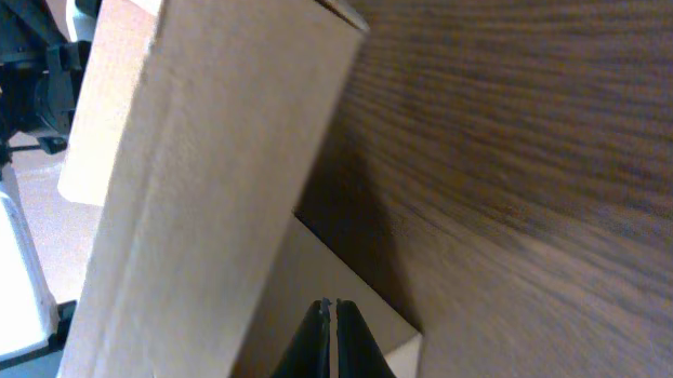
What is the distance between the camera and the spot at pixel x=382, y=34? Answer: Roughly 12.2 centimeters
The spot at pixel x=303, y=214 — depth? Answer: Roughly 22.9 centimeters
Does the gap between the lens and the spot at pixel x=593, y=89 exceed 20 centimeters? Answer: No
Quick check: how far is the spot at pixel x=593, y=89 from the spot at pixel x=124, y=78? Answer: Roughly 23.1 centimeters
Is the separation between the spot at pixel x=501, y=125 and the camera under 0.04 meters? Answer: No
